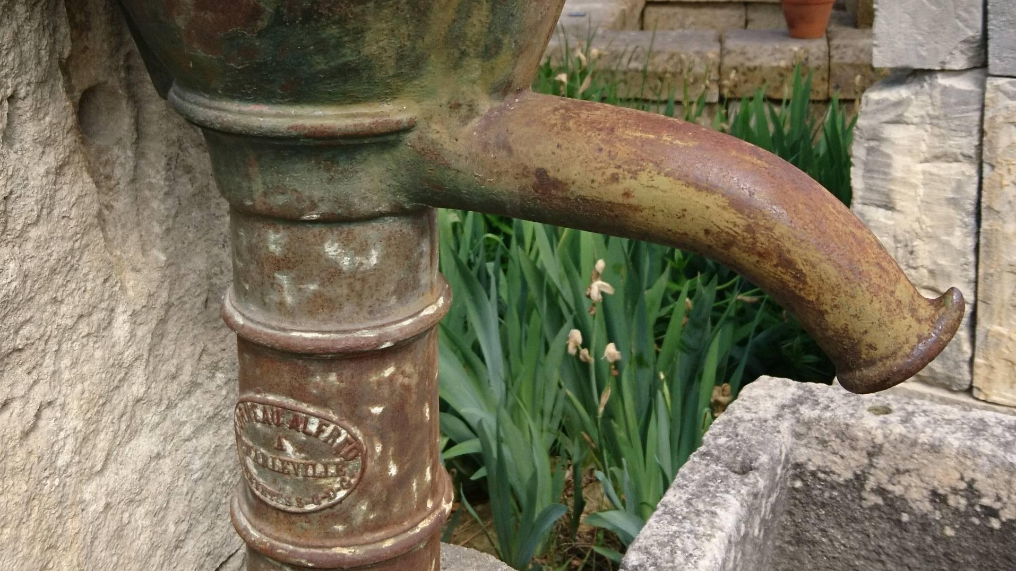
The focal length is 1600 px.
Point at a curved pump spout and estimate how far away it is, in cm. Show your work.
Location: (698, 218)
Edges: (433, 121), (955, 325)
Size in pixels = sqrt((955 - 433)**2 + (325 - 121)**2) = 560 px
Physical size ~ 29.5 cm
Depth = focal length * physical size / size in pixels = 1600 * 29.5 / 560 = 84.3 cm
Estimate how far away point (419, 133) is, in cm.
88.7
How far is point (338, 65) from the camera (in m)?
0.850
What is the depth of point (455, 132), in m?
0.886
